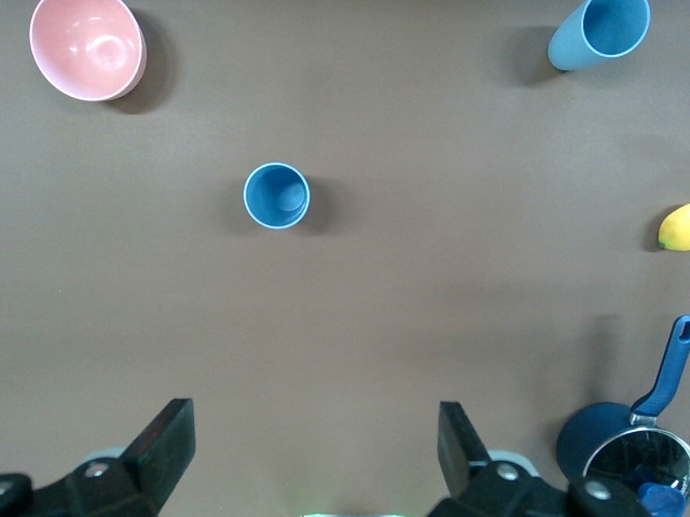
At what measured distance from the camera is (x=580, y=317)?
0.640 metres

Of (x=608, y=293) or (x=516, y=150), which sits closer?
(x=516, y=150)

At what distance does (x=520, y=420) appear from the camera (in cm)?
67.2

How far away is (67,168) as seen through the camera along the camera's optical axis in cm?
58.9

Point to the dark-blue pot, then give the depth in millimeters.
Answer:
[593,435], 616 millimeters

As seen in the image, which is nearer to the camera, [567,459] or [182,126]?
[182,126]

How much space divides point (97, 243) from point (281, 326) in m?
0.297

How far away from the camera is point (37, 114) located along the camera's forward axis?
575 millimetres

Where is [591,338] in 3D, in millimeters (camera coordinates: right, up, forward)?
(381, -123, 647)

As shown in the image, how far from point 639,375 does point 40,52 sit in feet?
3.178

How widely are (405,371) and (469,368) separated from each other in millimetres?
100

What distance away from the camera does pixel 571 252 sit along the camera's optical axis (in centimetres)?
62.1

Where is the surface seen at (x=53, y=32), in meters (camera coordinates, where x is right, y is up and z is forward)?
(-0.371, 0.287, 0.521)

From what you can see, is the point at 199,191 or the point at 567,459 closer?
the point at 199,191

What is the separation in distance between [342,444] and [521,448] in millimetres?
295

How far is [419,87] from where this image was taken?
0.575 metres

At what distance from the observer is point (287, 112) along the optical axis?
579mm

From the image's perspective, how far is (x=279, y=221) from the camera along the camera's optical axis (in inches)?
21.50
